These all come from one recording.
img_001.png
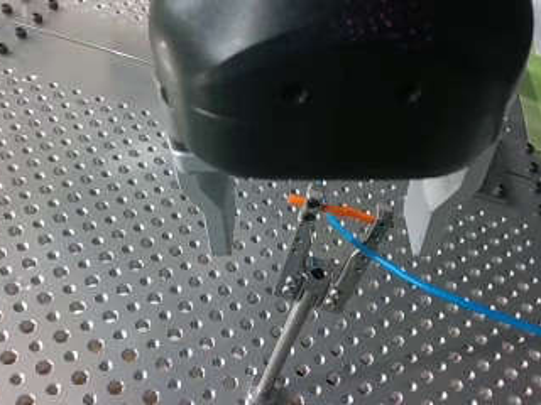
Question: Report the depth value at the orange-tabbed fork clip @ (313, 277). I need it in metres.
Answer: Around 0.21 m

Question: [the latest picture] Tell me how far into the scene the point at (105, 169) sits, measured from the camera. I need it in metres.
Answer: Around 0.39 m

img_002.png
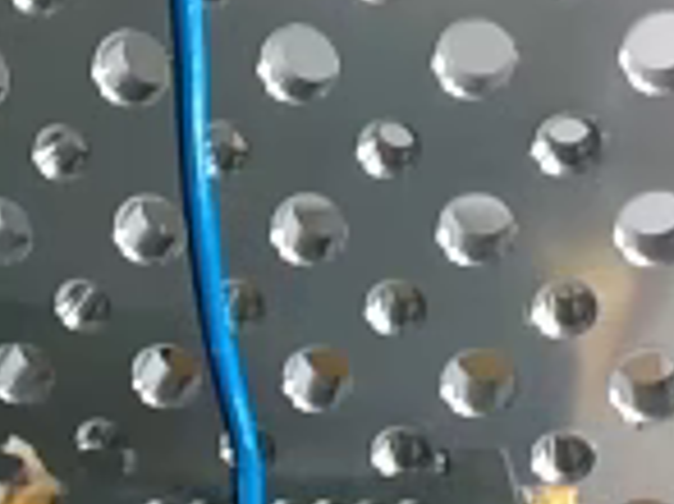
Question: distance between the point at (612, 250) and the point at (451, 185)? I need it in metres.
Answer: Around 0.02 m

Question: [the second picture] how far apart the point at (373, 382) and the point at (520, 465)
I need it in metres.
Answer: Around 0.02 m

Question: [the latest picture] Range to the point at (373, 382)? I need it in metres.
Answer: Around 0.17 m

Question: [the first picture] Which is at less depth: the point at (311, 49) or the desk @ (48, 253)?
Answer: The point at (311, 49)

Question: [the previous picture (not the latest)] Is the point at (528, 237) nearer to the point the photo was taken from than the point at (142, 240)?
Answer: Nope

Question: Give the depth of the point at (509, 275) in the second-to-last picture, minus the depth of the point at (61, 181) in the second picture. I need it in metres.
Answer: 0.23 m

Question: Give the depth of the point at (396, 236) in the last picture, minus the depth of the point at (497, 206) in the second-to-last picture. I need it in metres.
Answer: -0.29 m

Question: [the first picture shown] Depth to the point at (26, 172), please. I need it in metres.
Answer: Around 0.37 m

